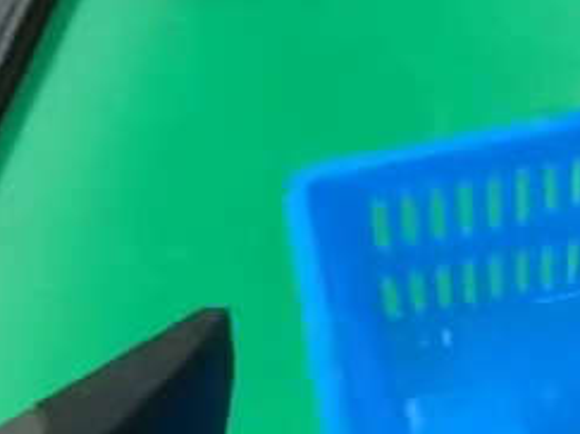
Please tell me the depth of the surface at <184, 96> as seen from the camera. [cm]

The surface at <184, 96> sits about 42.7 cm away.

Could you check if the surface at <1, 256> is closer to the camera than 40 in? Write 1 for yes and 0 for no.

1

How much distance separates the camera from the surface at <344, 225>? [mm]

Roughly 193 mm from the viewpoint.

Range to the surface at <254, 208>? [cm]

Roughly 38.0 cm from the viewpoint.

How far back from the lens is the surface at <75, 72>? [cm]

That's 47.2 cm.

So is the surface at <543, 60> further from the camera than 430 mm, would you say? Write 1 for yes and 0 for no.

0

